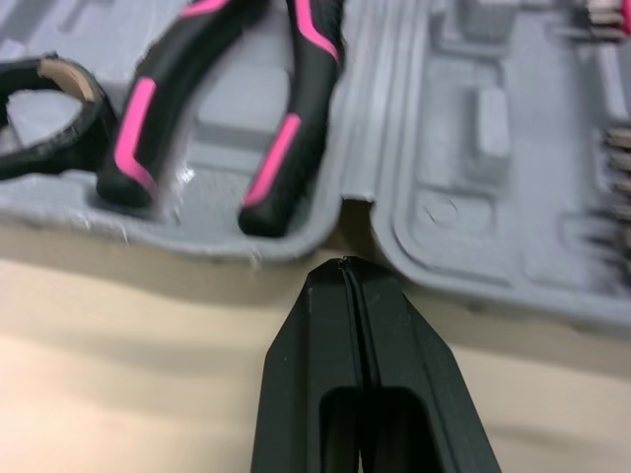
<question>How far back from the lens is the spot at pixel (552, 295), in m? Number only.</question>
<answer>0.084</answer>
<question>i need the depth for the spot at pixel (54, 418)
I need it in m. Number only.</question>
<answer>0.096</answer>
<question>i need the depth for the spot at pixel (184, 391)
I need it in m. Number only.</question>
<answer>0.097</answer>
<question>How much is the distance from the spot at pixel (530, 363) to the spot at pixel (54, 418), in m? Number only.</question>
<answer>0.118</answer>
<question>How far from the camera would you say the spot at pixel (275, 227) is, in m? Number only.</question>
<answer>0.090</answer>
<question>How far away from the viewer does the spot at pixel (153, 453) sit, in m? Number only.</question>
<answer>0.092</answer>
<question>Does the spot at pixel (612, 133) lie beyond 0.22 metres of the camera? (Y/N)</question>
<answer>N.</answer>
